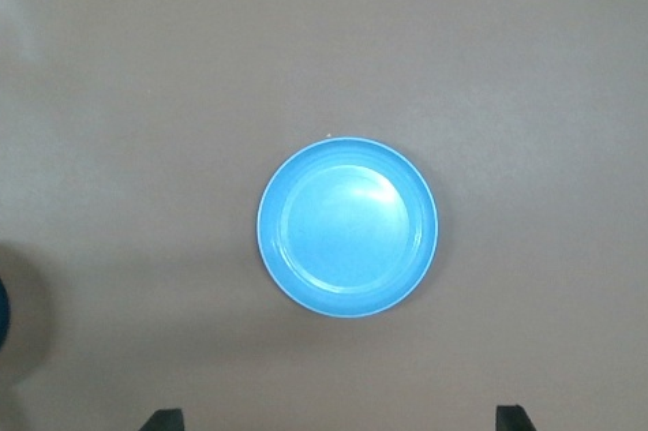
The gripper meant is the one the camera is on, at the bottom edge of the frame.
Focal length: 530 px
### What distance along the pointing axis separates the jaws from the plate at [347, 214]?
The plate at [347, 214]: 431 mm.

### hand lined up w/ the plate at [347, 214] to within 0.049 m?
Yes.

